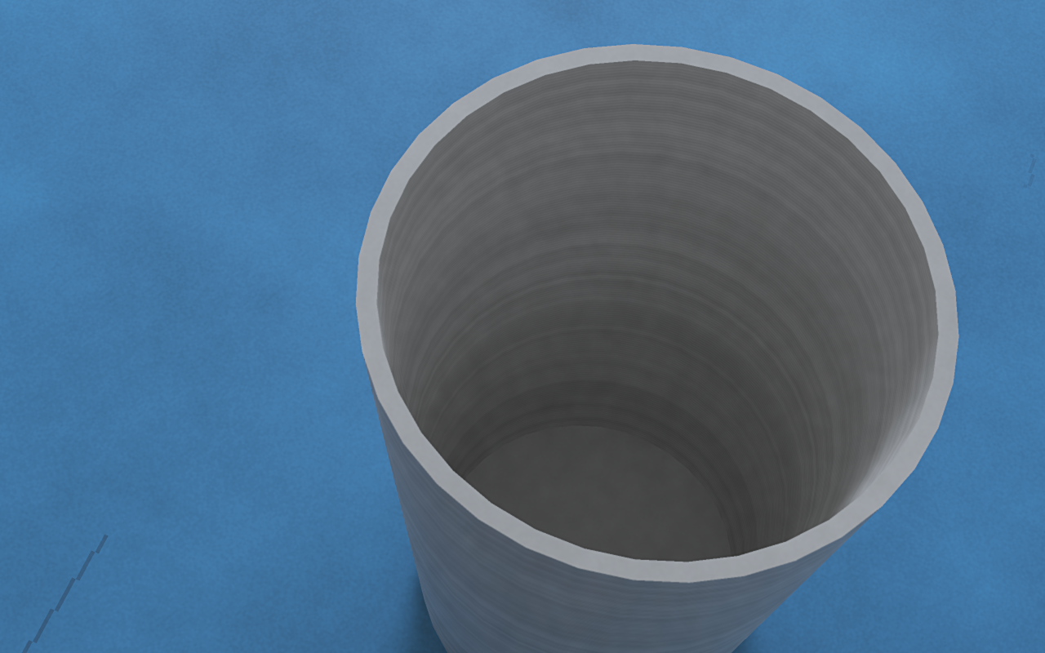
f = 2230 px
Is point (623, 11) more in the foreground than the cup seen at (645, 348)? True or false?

False

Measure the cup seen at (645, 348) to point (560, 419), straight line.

About 30 mm

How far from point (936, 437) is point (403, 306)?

About 139 mm

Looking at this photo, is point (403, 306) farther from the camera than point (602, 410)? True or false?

False

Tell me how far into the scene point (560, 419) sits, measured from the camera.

About 428 mm

